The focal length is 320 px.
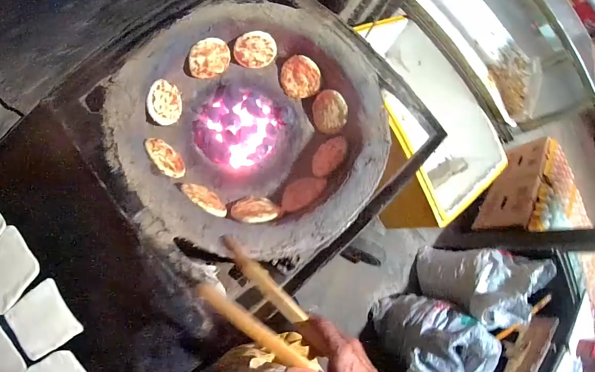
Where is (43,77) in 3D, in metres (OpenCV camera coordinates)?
(-0.466, -0.229, 0.450)

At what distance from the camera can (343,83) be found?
0.710 m

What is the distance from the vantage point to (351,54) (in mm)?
678

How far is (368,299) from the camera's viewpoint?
4.417ft

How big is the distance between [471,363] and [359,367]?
0.818 meters

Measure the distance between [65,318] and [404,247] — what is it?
53.24 inches

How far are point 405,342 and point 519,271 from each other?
50.3cm

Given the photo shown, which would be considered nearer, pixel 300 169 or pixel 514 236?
pixel 300 169

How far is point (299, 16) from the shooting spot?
67.0 centimetres

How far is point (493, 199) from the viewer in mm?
1286

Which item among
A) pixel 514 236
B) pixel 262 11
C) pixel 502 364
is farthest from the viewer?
pixel 514 236

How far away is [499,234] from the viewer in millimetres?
1156

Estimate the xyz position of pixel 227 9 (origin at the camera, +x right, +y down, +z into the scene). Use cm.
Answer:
(-13.5, -39.9, 63.6)

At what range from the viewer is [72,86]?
518 mm

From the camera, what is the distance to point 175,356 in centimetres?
45.4

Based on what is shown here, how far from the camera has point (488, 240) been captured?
116.2 centimetres

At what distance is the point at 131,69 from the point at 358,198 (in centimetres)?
52.0

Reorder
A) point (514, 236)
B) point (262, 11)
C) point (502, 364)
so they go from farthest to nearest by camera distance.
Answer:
1. point (514, 236)
2. point (502, 364)
3. point (262, 11)

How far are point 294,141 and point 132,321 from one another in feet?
1.716

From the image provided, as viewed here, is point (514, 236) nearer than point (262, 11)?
No

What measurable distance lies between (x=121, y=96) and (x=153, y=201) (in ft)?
0.785

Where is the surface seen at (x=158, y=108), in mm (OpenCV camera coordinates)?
(-290, -173, 632)
